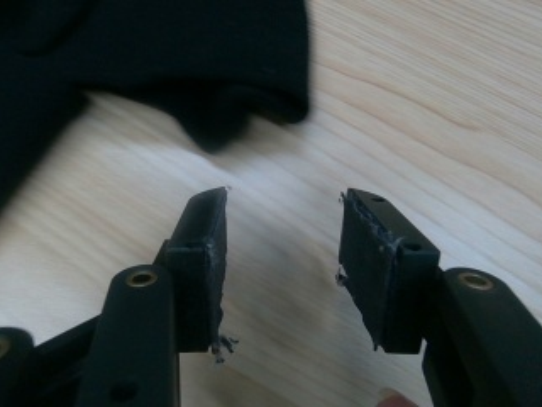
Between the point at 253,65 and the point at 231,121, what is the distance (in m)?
0.02

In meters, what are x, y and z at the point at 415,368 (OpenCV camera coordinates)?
(0.043, 0.049, 0.112)

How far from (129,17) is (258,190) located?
0.09m

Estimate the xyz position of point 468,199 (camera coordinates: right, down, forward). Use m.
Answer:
(0.070, -0.001, 0.134)

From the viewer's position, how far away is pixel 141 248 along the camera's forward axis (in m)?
0.12

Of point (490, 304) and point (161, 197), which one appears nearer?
point (490, 304)

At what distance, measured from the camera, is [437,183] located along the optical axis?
0.443 ft

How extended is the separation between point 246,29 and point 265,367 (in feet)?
0.41

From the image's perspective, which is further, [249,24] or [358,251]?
[249,24]

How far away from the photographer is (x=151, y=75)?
0.13 meters

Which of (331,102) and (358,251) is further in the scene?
(331,102)

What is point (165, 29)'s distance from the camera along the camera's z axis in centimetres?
14.3

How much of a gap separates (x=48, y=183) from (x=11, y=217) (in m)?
0.02

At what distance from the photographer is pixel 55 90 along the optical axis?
131 millimetres

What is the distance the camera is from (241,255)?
11.8 cm

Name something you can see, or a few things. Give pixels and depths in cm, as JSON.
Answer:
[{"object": "fabric", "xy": [60, 77], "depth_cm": 13.3}]

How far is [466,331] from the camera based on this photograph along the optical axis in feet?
0.20

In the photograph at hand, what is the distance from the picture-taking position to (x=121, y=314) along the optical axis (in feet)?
0.19
